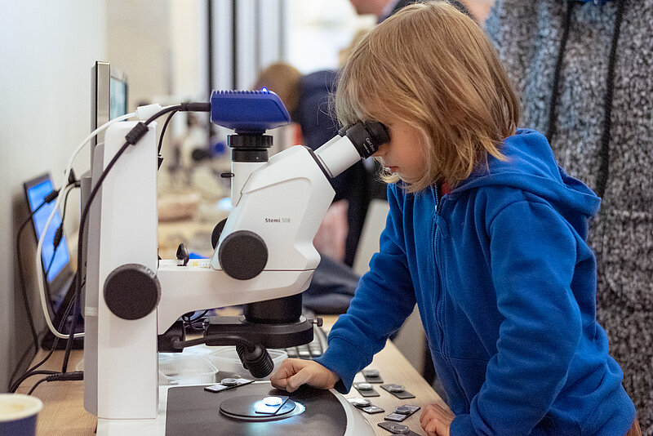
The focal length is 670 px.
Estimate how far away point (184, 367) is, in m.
1.077
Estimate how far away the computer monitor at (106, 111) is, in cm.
108.3
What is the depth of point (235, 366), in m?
1.134
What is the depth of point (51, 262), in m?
1.377
